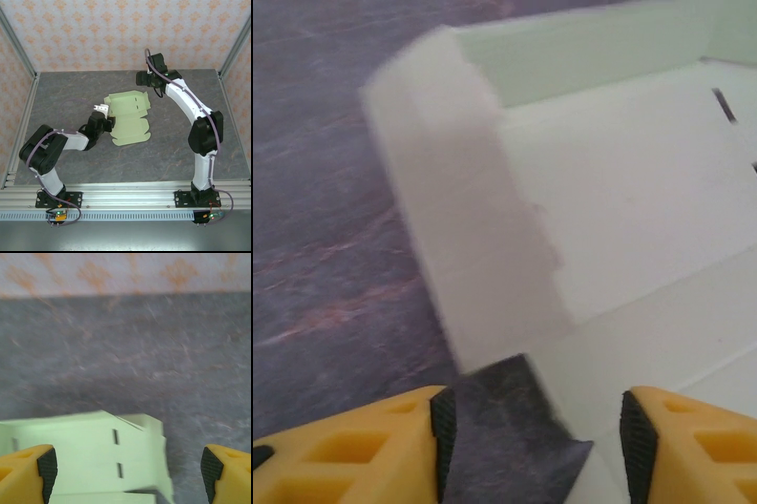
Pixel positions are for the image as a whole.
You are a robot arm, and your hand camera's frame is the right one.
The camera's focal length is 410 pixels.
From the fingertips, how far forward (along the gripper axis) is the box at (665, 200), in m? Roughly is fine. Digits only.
0.13
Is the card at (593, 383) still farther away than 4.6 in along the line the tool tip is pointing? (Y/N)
N
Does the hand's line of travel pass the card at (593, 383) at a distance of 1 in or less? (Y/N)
N
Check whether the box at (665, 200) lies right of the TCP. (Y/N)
Y
